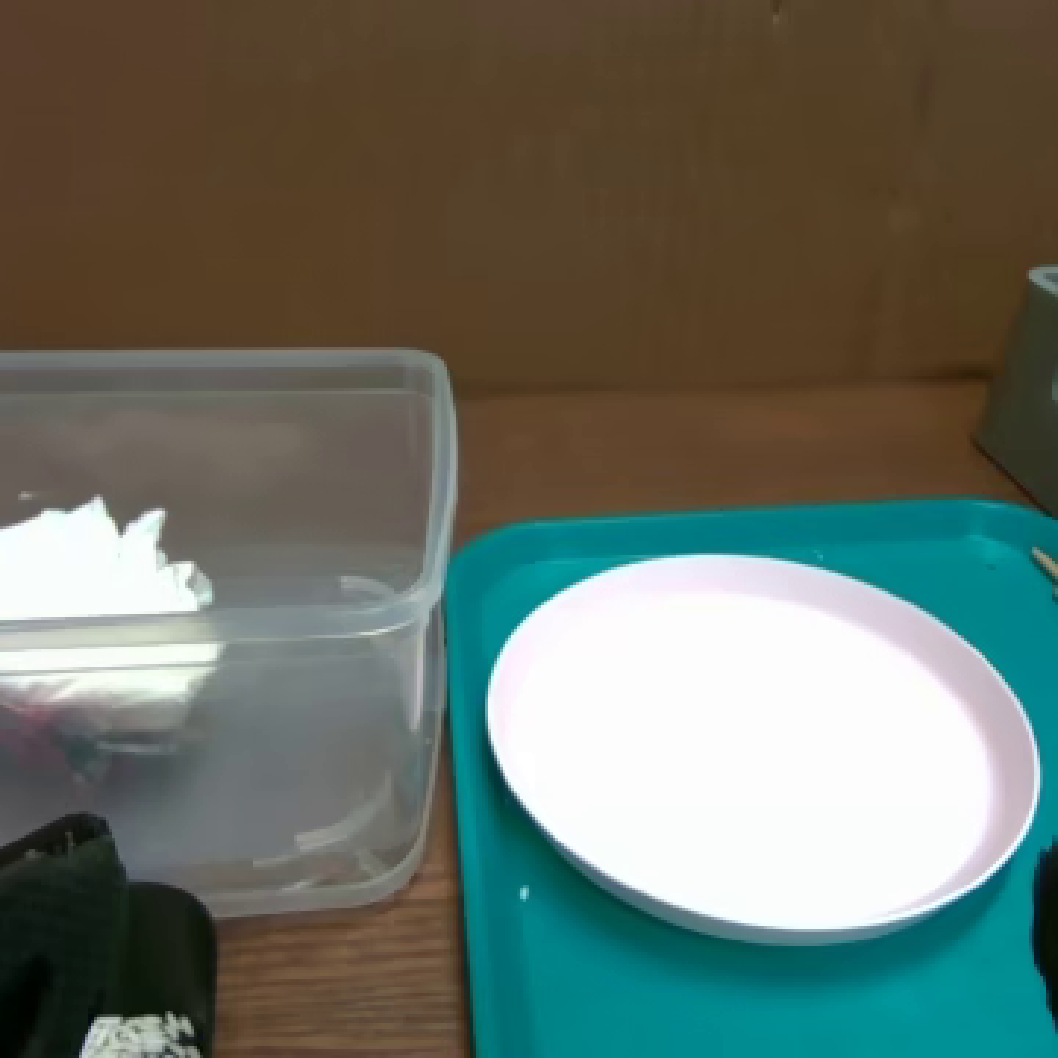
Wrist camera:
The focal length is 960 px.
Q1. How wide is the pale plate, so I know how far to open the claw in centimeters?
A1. 18.2

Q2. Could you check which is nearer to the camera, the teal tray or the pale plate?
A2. teal tray

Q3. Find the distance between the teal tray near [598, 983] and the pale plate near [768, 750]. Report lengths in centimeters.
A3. 10.7

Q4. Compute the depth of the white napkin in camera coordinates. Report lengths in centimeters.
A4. 32.7

